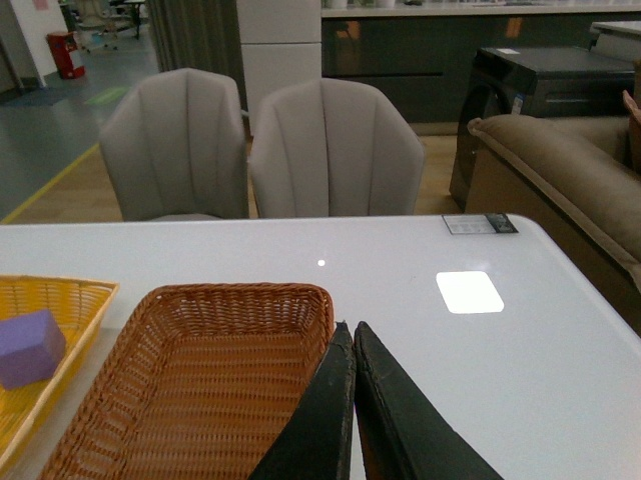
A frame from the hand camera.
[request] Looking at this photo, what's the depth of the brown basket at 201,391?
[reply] 45.5 cm
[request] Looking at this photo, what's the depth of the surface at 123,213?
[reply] 124.1 cm
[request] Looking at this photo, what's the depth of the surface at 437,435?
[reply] 6.4 cm
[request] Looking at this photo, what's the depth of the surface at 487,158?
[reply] 157.5 cm
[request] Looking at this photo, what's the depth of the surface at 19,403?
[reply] 44.6 cm
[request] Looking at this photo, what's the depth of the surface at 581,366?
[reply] 52.8 cm
